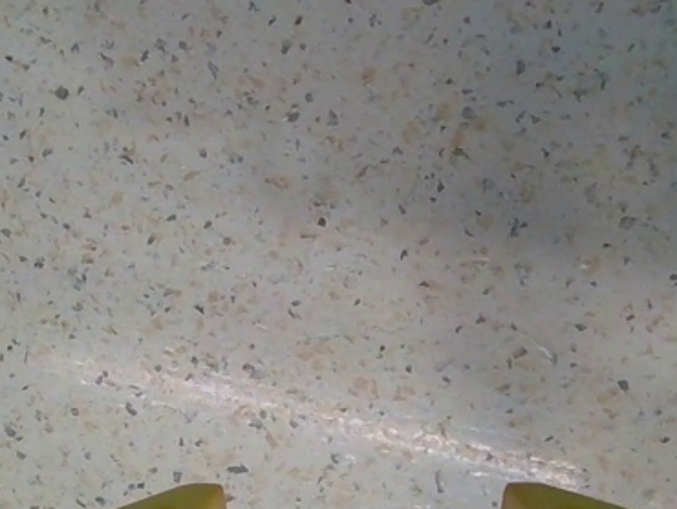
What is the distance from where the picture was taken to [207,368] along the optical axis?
0.193 metres

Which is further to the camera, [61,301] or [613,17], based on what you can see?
[61,301]

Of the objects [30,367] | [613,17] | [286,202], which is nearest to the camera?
[613,17]

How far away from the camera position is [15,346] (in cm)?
20.2

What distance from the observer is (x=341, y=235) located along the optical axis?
18.1cm

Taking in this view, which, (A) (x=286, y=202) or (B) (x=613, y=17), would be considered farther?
(A) (x=286, y=202)

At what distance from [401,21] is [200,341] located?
0.317 ft

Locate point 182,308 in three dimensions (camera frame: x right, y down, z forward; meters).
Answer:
(-0.041, 0.014, 0.192)

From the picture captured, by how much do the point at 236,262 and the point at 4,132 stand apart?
0.238ft

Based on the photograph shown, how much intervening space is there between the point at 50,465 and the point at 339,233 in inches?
4.30

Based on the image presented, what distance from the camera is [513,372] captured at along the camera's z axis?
178 millimetres

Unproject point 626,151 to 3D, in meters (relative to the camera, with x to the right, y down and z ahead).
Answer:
(0.067, -0.024, 0.165)

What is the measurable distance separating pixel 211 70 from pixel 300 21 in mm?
26

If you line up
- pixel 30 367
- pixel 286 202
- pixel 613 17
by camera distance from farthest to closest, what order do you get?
pixel 30 367, pixel 286 202, pixel 613 17

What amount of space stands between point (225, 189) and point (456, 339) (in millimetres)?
70

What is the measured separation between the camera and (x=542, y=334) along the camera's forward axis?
0.575 feet

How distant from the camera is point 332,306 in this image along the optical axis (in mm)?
184

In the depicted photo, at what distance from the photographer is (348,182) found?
17.8 centimetres

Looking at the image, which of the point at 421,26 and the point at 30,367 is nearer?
the point at 421,26

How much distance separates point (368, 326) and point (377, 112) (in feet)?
0.176

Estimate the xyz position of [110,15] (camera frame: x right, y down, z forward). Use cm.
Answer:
(-5.8, -6.1, 18.3)

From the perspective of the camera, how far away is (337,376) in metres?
0.186

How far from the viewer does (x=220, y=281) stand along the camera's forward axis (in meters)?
0.188
